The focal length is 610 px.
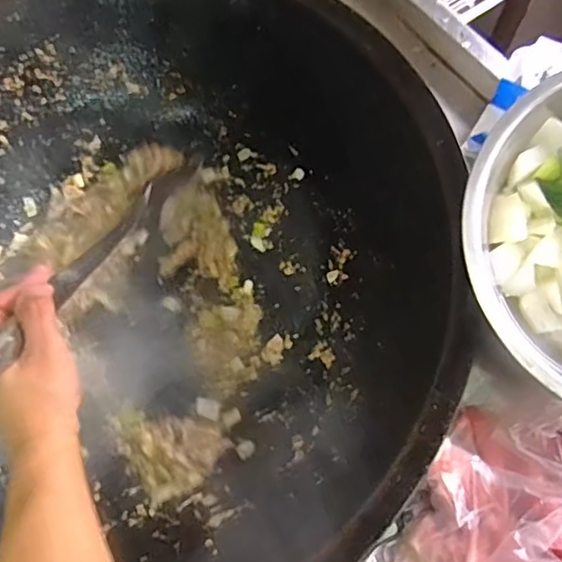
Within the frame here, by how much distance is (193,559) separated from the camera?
634mm

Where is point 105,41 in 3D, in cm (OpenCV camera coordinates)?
(-25.1, -34.4, 86.4)

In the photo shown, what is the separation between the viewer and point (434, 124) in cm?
69.6

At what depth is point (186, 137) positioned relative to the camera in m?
0.93

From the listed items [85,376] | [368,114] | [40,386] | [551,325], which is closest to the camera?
[40,386]

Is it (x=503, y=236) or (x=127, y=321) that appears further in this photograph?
(x=127, y=321)

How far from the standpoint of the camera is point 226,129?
91.4 centimetres

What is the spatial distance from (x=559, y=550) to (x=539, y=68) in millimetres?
520

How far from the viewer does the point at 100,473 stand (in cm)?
79.3

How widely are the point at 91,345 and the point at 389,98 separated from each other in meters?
0.53

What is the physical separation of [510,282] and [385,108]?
0.877 ft

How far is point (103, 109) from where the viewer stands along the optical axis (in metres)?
0.92

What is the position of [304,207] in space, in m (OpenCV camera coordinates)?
(0.036, -0.107, 0.874)

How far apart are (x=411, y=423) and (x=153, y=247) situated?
19.90 inches

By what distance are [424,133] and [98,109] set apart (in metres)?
0.50

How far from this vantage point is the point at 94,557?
1.366ft

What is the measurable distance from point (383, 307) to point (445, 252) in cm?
11.2

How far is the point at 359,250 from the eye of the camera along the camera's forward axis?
80.6 cm

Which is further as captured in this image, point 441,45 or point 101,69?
point 101,69

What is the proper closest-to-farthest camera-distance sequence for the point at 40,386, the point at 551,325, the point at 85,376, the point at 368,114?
the point at 40,386, the point at 551,325, the point at 368,114, the point at 85,376

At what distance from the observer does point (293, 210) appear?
88.9 cm

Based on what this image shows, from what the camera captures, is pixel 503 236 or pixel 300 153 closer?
pixel 503 236

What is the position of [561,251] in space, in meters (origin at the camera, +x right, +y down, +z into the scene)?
(0.301, -0.032, 0.634)
